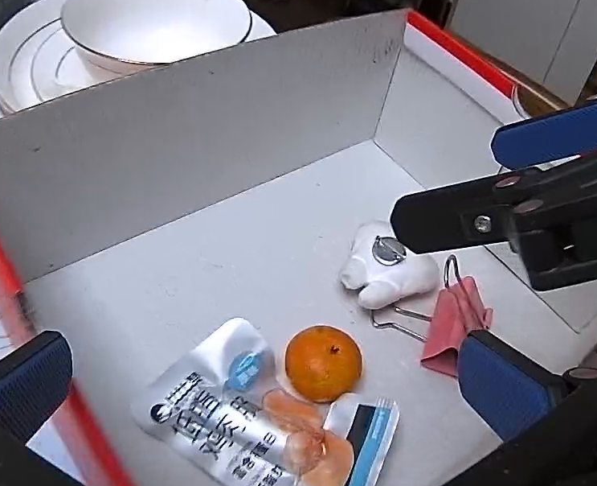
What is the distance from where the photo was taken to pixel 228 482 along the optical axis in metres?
0.246

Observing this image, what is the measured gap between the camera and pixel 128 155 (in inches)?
11.22

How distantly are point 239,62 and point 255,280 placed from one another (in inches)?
4.59

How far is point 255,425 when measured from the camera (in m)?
0.254

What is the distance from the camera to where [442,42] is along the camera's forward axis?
0.337 meters

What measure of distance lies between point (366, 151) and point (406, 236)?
0.230m

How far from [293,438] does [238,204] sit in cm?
15.7

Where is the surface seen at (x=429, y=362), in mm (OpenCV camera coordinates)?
(69, 63, 309)

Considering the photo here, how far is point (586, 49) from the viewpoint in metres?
1.622

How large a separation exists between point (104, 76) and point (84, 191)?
7.8 cm

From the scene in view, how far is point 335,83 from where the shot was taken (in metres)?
0.352

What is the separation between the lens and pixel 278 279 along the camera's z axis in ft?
1.091

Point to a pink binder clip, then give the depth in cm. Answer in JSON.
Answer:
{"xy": [453, 320], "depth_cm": 30.7}

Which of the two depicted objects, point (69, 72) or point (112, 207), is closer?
point (112, 207)

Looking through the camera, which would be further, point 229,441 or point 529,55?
point 529,55

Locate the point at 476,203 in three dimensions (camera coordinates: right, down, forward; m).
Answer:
(0.051, -0.011, 0.169)

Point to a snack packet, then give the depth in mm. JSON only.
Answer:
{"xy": [264, 421], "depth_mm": 256}

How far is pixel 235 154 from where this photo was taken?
1.106 ft

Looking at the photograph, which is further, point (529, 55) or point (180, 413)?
point (529, 55)
